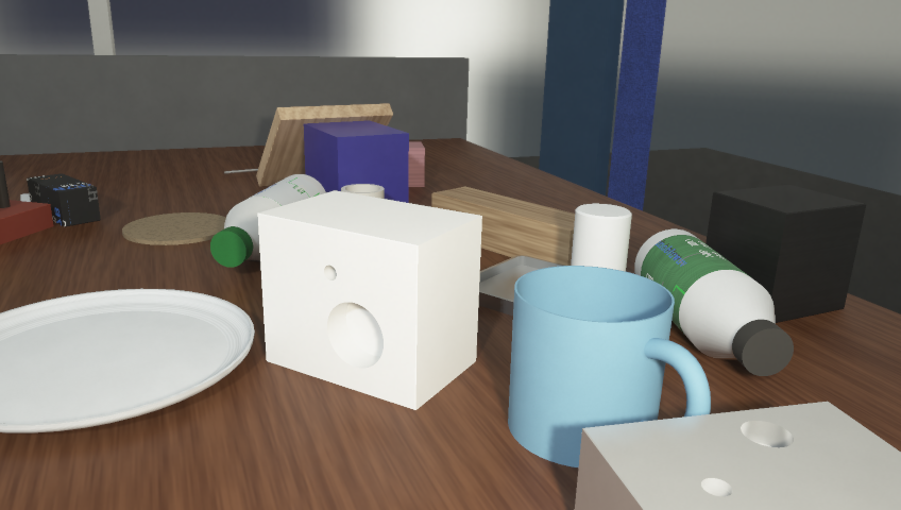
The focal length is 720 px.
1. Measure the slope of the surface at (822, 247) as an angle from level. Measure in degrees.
90°
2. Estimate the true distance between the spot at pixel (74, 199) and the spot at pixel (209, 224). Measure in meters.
0.13 meters
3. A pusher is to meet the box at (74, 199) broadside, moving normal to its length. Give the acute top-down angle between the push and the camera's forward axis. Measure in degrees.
42°
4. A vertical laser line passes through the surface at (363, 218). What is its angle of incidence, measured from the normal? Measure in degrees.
0°
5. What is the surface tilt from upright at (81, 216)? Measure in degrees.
0°
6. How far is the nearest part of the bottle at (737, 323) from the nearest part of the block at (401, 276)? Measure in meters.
0.13 meters
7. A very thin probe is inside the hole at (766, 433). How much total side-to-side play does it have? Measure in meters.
0.02 meters
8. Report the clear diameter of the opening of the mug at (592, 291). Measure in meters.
0.08 meters
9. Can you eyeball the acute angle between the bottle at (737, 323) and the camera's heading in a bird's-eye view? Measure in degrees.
4°
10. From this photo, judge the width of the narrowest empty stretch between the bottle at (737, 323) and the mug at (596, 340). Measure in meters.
0.06 meters
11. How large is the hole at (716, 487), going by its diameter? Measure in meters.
0.01 meters
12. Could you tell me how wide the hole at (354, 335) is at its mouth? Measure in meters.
0.04 meters
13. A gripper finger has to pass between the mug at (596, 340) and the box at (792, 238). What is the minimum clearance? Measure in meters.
0.17 meters
